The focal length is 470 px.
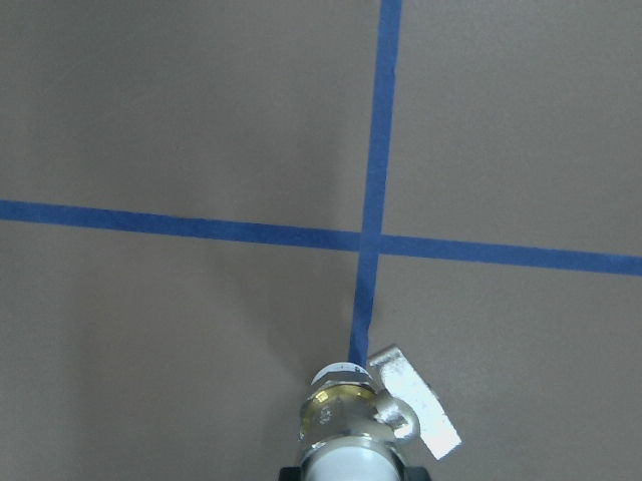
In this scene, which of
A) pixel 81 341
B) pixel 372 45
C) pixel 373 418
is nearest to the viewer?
pixel 373 418

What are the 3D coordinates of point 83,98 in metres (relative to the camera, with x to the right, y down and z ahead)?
(-0.114, -0.069, 0.224)

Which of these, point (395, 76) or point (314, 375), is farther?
point (314, 375)

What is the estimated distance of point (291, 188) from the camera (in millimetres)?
231

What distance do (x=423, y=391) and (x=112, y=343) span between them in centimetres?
15.9

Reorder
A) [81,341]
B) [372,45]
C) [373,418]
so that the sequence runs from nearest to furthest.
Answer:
[373,418] → [372,45] → [81,341]

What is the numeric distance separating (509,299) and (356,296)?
7.8 cm

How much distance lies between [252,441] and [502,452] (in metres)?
0.135

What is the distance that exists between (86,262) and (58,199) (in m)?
0.034

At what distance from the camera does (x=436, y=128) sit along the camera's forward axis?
0.226m

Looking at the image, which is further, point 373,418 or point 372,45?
point 372,45

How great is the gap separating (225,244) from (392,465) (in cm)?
13.0

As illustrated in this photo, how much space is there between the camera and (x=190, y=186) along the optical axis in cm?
23.0

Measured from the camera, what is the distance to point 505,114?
8.88 inches

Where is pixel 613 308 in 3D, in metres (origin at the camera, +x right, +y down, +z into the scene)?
(0.151, 0.034, 0.240)

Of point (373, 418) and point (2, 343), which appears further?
point (2, 343)

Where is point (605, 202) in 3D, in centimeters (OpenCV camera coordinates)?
(14.2, -2.0, 23.2)

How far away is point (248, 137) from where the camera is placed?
0.744ft

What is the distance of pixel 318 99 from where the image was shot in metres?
0.224

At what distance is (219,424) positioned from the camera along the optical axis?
24.9 cm

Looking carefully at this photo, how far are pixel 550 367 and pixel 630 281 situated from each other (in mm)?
60

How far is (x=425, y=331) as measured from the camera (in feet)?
0.793

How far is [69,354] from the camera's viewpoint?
0.797 feet
